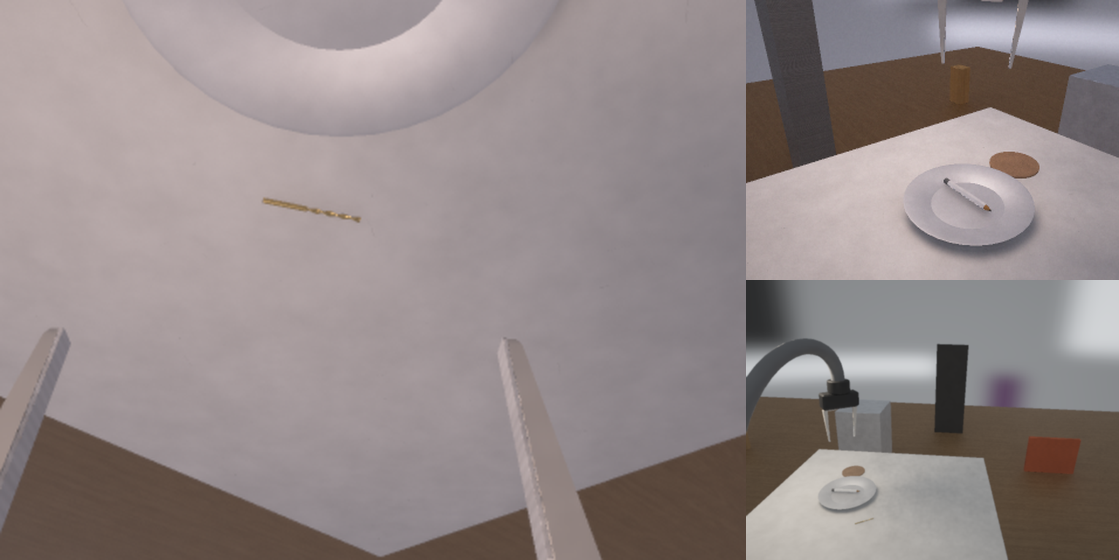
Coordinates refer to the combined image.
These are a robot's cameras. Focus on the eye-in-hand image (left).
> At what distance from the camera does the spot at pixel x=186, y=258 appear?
18.2 inches
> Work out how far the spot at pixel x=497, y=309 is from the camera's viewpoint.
19.7 inches
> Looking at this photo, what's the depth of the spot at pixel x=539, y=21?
12.4 inches
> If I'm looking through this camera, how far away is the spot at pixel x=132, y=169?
15.8 inches
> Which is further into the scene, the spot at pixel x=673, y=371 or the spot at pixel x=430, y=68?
The spot at pixel x=673, y=371
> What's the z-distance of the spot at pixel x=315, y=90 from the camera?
13.7 inches
